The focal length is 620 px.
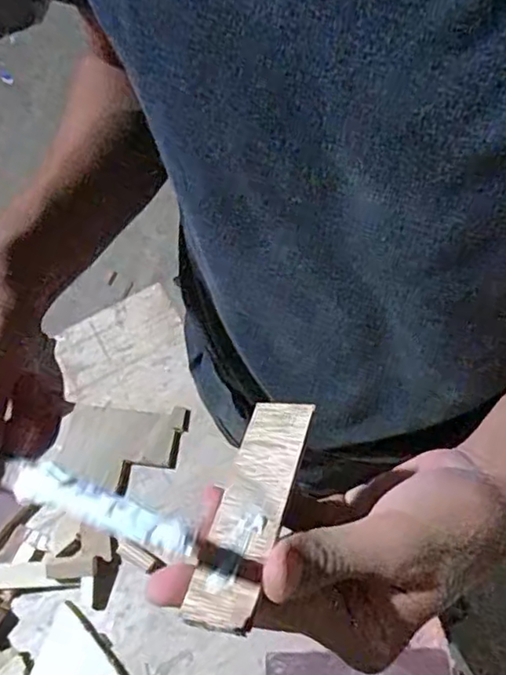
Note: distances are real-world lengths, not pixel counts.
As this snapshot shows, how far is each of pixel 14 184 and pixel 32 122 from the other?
25.8 cm

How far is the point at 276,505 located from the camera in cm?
22.1

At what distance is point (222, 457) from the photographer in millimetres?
756

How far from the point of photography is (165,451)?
2.563ft

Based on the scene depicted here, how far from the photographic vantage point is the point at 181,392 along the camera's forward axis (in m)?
0.821

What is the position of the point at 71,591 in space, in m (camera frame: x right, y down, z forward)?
(-0.206, 0.289, 0.706)

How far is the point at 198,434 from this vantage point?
78.6 centimetres

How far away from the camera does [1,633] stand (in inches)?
27.40

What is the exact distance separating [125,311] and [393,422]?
1.904 feet

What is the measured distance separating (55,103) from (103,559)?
1.903m

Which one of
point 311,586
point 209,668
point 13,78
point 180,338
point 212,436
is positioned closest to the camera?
point 311,586

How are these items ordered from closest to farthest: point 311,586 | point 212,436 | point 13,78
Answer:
1. point 311,586
2. point 212,436
3. point 13,78

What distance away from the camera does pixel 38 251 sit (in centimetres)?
33.4

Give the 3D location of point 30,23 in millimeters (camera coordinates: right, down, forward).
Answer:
(-774, -1093, 2239)

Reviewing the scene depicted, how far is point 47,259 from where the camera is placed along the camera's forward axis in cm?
34.0

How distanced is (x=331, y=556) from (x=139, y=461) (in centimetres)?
59.2

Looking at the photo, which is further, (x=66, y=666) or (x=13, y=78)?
(x=13, y=78)

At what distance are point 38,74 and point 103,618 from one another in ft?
6.587

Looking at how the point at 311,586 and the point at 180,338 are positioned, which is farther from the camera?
the point at 180,338

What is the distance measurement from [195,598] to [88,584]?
0.552m

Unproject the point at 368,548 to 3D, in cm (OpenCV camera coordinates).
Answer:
(4.2, 7.6, 22.1)

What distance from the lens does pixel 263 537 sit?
8.40 inches

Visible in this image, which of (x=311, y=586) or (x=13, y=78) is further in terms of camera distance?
(x=13, y=78)
